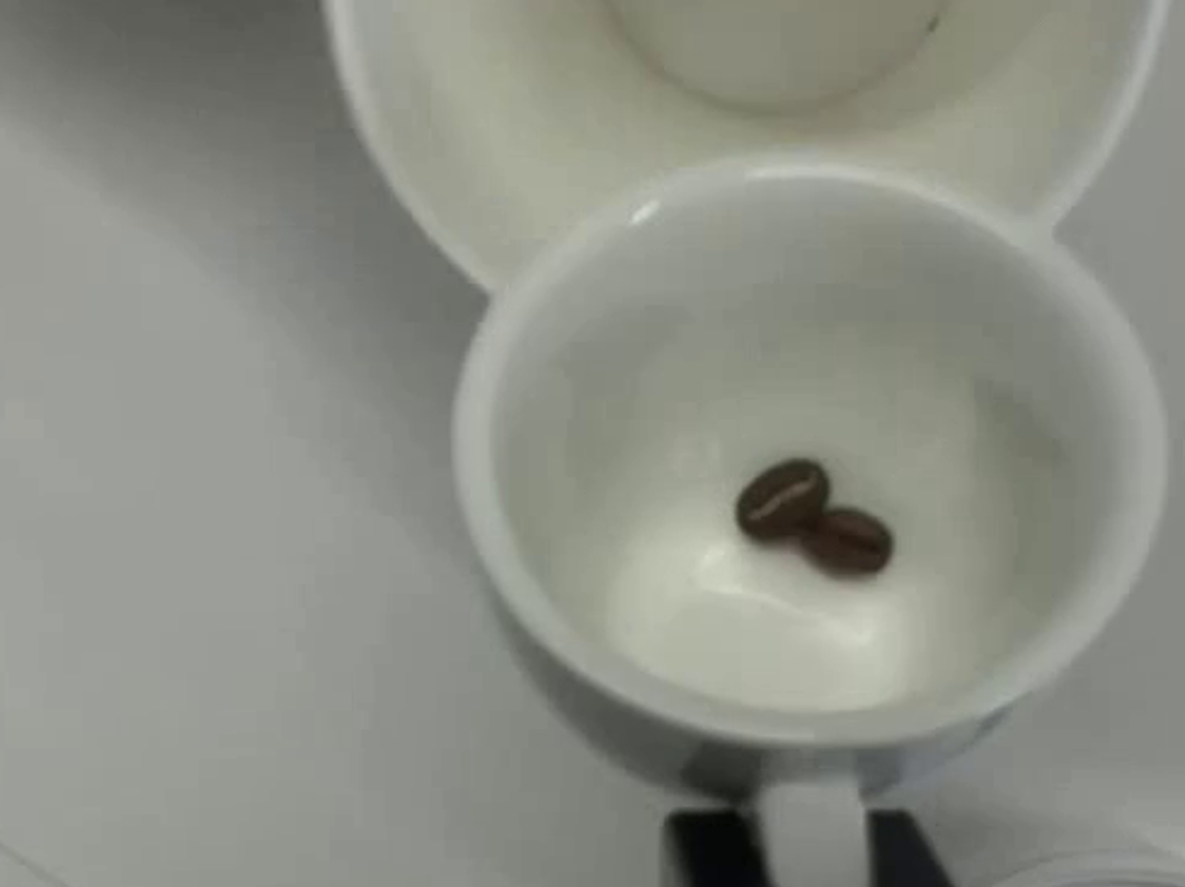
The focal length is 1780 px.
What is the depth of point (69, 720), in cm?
39.3
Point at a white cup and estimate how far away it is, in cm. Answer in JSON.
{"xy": [788, 311], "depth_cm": 18.1}
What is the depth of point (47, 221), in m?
0.337
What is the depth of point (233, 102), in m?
0.319
